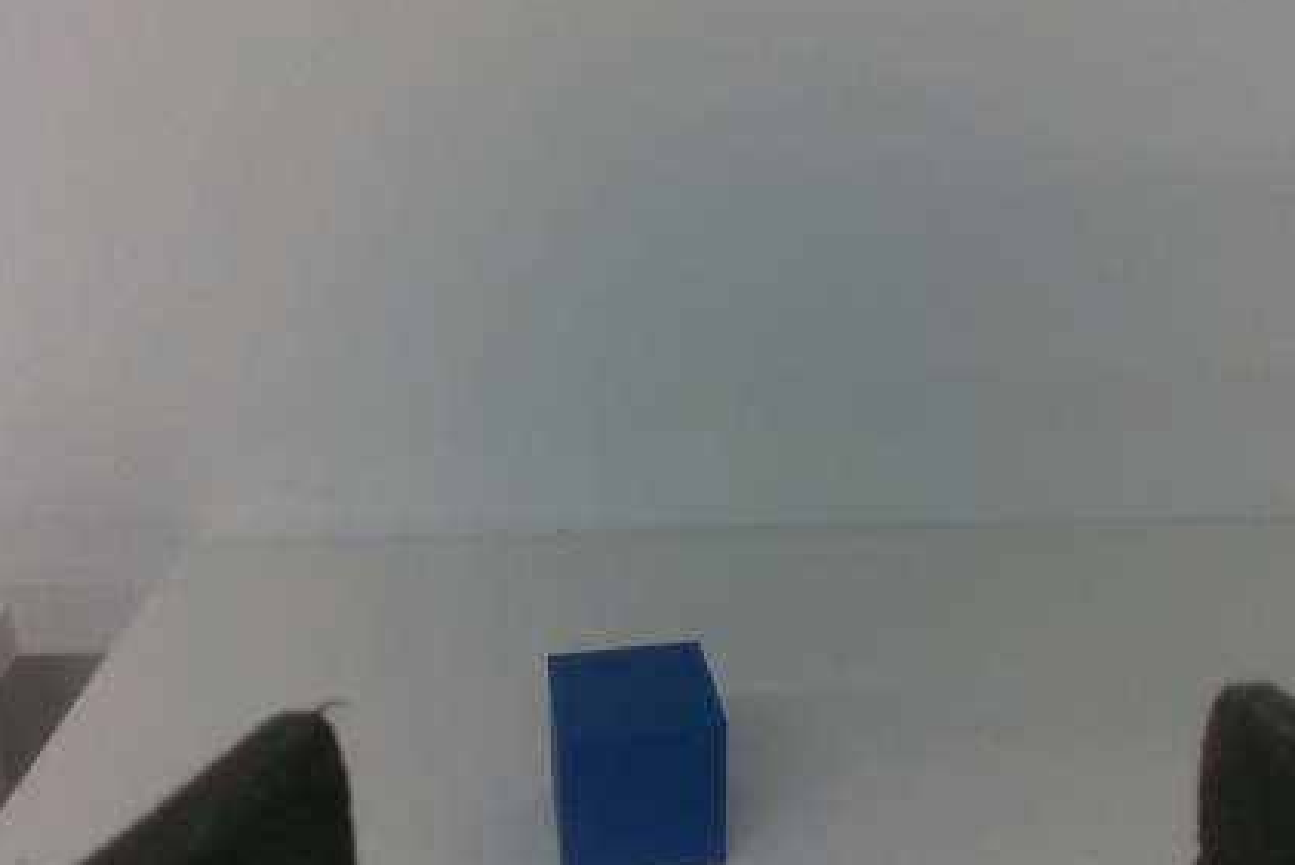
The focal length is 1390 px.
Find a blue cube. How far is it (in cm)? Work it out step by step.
Pixel: (641, 761)
Opposite edges: (554, 769), (726, 754)
Size in pixels = sqrt((726 - 554)^2 + (769 - 754)^2) = 173 px
Real size ≈ 5.1 cm
Depth = focal length * real size / size in pixels = 1390 * 5.1 / 173 = 41.0 cm
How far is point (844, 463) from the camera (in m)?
0.649
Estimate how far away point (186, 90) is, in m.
0.569
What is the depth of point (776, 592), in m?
0.602
